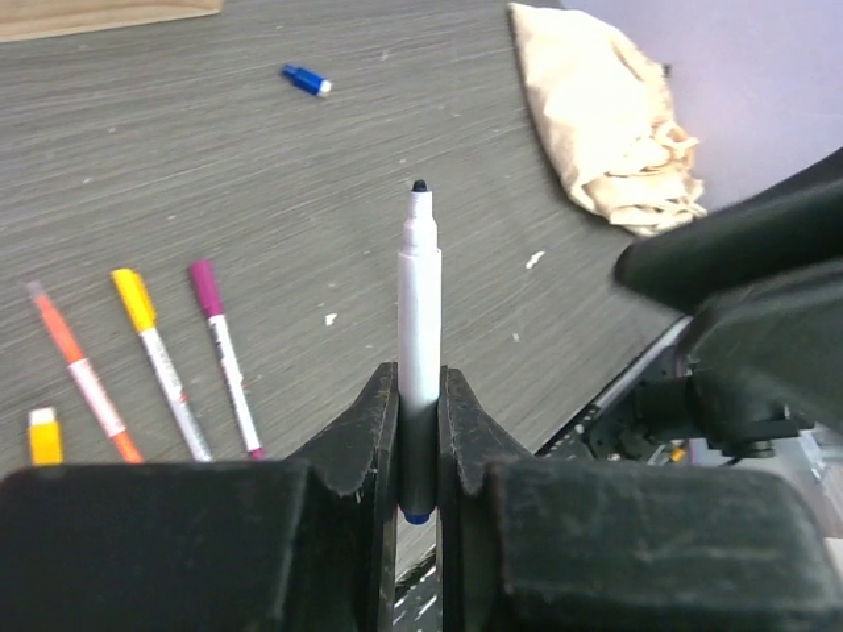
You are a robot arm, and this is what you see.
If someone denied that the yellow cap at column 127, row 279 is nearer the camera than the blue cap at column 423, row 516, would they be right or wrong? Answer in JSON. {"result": "right"}
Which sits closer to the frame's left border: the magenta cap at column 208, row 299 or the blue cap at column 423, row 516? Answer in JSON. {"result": "the magenta cap"}
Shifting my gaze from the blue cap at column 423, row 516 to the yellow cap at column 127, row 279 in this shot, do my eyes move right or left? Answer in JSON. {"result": "left"}
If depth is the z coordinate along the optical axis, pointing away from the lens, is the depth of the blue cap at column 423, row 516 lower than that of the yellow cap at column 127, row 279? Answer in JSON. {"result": "yes"}
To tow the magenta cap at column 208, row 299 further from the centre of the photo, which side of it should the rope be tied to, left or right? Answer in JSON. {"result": "left"}
